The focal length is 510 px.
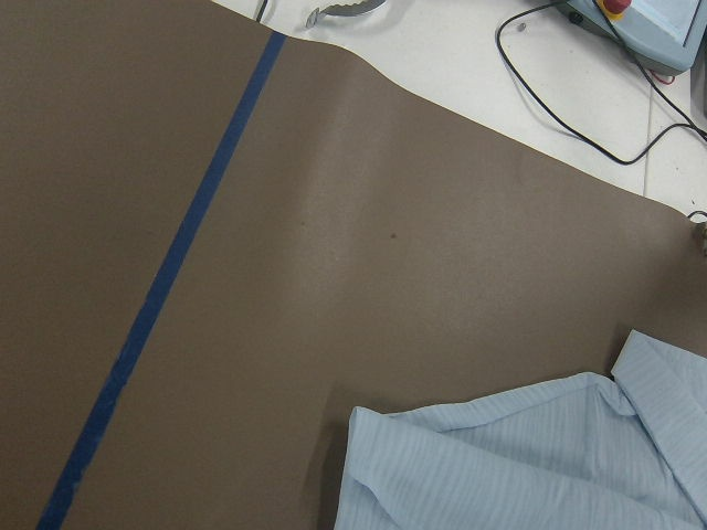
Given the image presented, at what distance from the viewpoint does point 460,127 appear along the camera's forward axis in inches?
15.12

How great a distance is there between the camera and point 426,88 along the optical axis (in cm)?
52.1

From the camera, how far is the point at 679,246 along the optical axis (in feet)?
1.342

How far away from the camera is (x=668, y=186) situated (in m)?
0.580

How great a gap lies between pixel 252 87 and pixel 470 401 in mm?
247

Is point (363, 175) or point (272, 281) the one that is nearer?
point (272, 281)

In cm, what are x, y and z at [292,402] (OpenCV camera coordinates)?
(-3.4, 7.5, 28.7)

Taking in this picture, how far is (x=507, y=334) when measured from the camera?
1.117 feet

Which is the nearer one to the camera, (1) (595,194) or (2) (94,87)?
(2) (94,87)

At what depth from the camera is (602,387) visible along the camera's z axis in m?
0.345

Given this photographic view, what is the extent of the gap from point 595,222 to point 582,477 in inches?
7.31

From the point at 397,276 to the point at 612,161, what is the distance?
371 millimetres

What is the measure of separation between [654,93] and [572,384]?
0.458 metres

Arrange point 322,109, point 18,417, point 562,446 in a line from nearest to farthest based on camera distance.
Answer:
point 18,417 → point 562,446 → point 322,109

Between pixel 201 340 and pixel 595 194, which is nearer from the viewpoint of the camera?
pixel 201 340

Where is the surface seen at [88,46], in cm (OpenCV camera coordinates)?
(-16.5, -13.8, 31.9)

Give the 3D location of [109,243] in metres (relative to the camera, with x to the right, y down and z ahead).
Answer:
(-0.135, -0.014, 0.285)

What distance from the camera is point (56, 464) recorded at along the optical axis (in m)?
0.246

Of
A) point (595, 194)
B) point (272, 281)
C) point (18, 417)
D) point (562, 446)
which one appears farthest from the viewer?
point (595, 194)

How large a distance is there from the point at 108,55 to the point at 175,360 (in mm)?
197

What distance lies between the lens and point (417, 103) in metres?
0.380

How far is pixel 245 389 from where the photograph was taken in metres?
0.282

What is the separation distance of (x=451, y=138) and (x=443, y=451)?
21.8 cm
